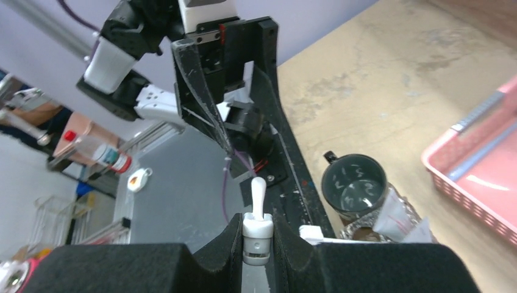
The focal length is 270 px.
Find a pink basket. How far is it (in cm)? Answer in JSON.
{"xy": [469, 160], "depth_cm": 40.7}
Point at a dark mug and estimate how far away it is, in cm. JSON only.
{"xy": [354, 181], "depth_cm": 45.0}
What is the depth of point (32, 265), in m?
0.76
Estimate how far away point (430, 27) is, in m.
0.57
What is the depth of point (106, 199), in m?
2.45
